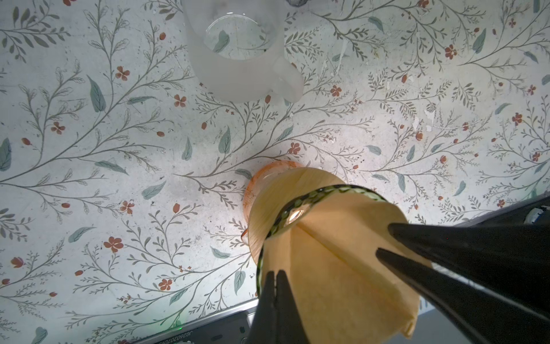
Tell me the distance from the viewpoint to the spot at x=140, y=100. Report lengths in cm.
21.7
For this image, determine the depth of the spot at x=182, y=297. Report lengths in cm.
25.7
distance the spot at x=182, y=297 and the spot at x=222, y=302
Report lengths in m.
0.053
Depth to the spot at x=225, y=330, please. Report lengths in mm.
266
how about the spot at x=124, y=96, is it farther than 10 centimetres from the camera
Yes
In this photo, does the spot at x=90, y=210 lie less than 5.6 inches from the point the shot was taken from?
No
